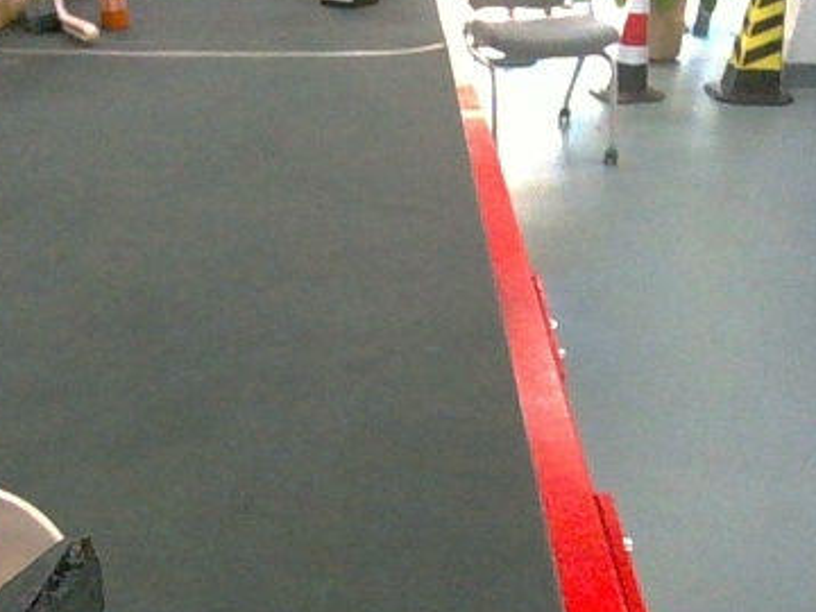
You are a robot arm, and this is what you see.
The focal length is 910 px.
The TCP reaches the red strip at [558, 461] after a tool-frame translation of 8.8 centimetres to the right, 24.4 centimetres down and 35.5 centimetres forward.
